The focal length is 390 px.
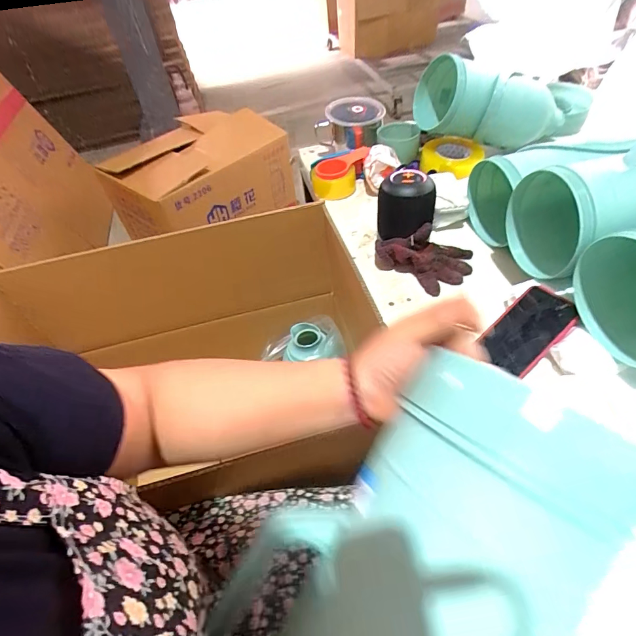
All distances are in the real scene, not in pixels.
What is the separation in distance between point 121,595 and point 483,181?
81.3 centimetres

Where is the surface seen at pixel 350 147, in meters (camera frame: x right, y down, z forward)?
(0.085, -0.442, 1.006)

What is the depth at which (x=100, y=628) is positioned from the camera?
0.167 meters

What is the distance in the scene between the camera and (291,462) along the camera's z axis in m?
0.489

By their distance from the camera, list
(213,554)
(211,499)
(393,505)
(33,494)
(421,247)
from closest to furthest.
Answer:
(33,494) < (393,505) < (213,554) < (211,499) < (421,247)

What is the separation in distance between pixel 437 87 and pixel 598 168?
482 millimetres

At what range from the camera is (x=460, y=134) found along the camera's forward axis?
875mm

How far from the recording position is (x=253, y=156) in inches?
59.09

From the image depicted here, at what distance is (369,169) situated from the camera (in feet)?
2.817

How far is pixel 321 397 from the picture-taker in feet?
1.045

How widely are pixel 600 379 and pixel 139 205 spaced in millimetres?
1624

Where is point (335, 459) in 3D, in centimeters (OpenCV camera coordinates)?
(2.2, 17.8, 48.5)

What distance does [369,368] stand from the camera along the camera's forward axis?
299mm

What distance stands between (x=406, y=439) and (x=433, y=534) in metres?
0.053

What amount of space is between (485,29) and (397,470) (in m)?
2.433

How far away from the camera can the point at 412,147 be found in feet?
3.165

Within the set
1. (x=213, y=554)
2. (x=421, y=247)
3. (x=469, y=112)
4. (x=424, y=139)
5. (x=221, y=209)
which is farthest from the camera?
(x=221, y=209)

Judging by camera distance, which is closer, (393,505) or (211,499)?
(393,505)

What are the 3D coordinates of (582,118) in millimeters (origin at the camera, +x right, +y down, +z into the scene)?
(692, -522, 1013)

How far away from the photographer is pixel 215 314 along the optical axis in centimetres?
111.6

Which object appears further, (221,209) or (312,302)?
(221,209)

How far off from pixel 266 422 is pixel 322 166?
692 millimetres

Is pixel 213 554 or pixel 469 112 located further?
pixel 469 112
